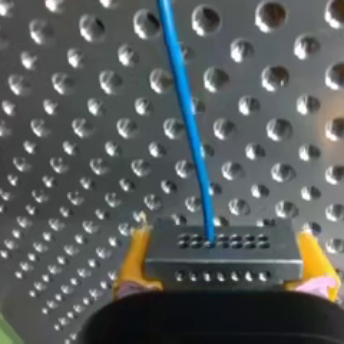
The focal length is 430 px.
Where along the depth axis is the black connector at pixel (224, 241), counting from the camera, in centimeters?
11.9 cm

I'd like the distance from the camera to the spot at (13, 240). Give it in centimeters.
25.7 cm

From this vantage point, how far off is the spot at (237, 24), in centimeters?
13.3 cm

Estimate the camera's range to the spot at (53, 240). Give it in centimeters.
24.6 cm

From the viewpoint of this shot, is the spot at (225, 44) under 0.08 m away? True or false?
false

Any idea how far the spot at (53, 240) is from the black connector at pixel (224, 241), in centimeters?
15.0 cm

